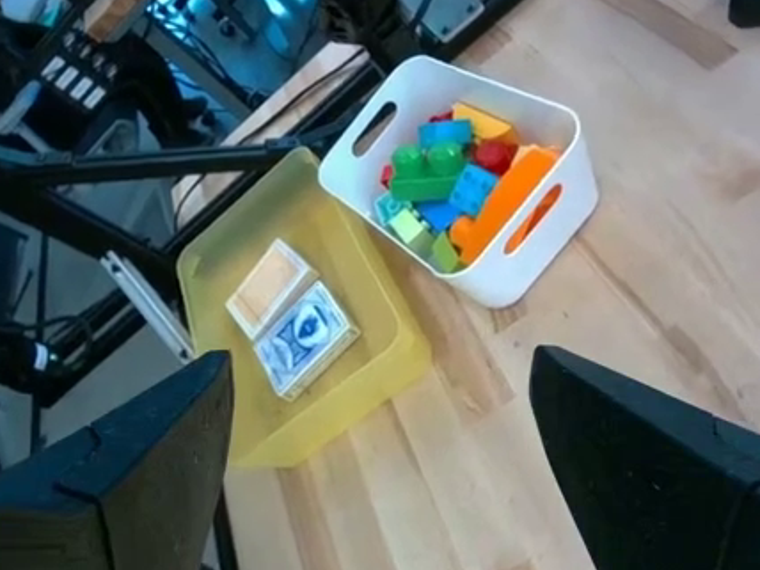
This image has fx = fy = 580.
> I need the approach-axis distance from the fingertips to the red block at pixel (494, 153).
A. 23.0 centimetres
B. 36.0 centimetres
B. 36.0 centimetres
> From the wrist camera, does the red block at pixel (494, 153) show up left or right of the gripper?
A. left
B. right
B. right
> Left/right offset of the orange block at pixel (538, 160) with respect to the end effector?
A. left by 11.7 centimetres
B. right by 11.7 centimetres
B. right by 11.7 centimetres
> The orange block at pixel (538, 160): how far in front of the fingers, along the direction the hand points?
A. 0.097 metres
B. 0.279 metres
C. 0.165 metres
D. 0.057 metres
B. 0.279 metres
